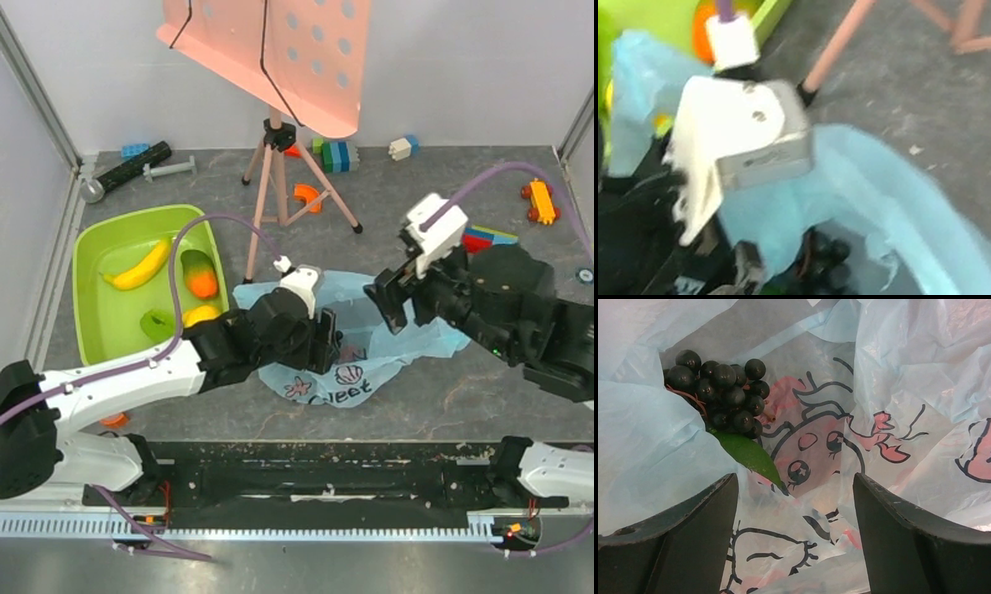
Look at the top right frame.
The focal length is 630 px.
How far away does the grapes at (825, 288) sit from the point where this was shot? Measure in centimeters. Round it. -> Depth: 47 cm.
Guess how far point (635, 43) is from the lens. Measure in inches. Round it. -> That's 14 in.
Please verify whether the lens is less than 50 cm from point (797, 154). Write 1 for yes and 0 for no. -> 1
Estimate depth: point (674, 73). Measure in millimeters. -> That's 343 mm.
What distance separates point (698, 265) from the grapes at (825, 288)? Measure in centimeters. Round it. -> They're about 20 cm apart.
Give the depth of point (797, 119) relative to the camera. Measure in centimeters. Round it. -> 27 cm from the camera.
